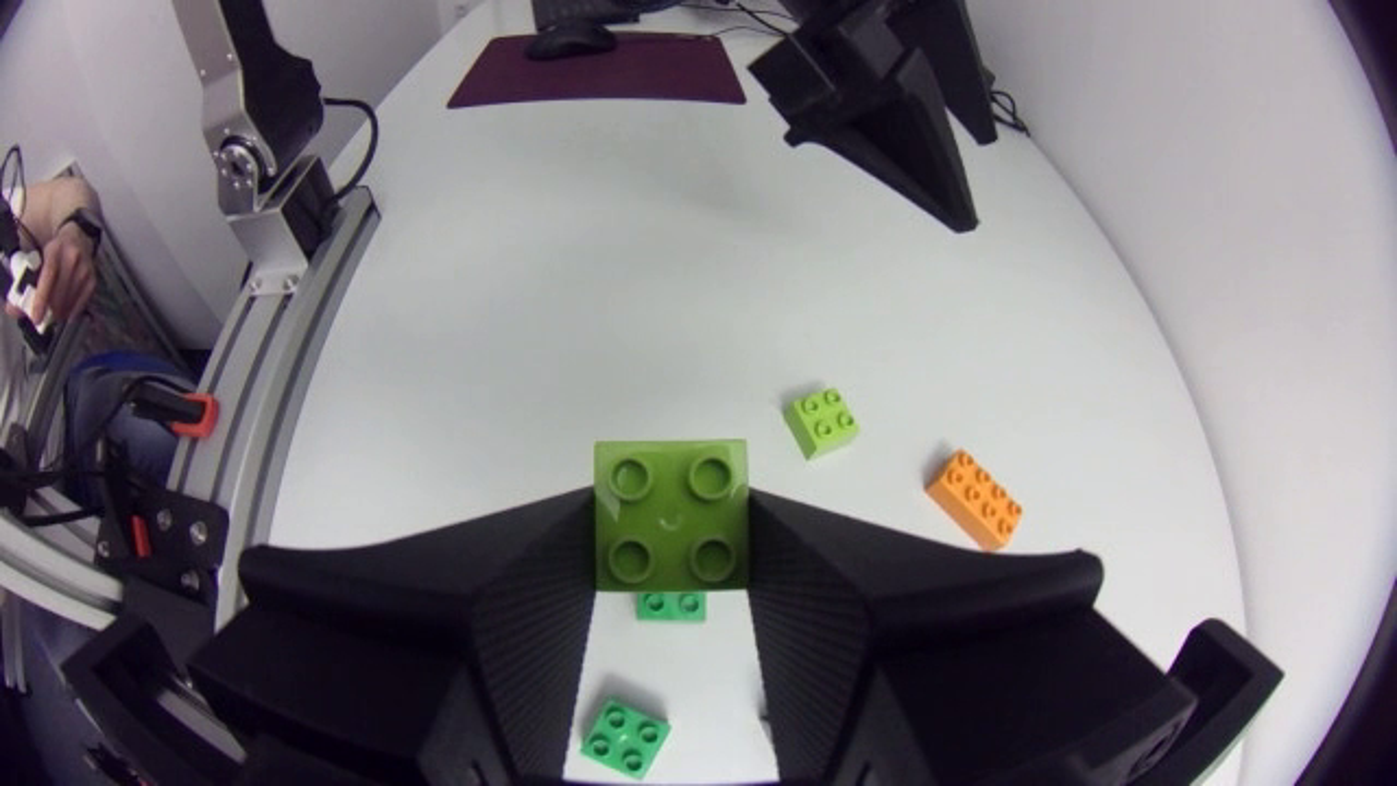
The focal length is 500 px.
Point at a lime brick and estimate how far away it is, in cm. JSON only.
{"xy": [669, 514], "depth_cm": 9.4}
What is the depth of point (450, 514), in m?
0.241
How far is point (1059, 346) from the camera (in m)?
0.357
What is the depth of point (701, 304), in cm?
33.5
